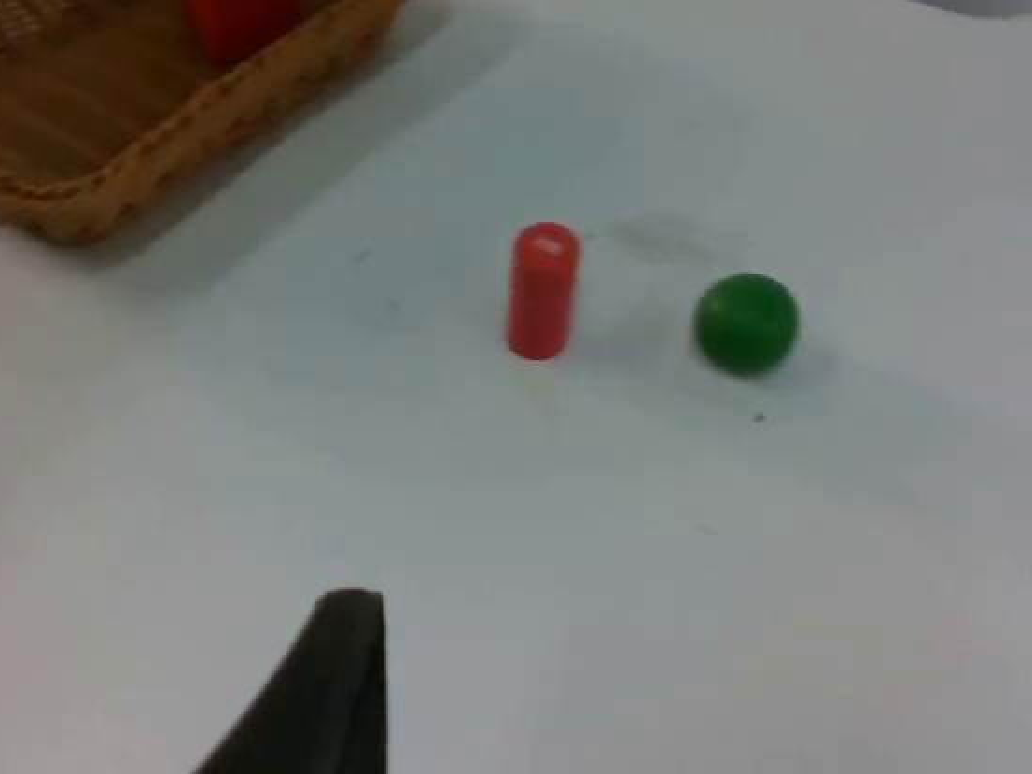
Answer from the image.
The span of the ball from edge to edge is 4.3 cm.
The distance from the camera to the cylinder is 47.5 cm.
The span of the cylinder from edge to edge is 2.7 cm.
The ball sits 48.0 cm from the camera.
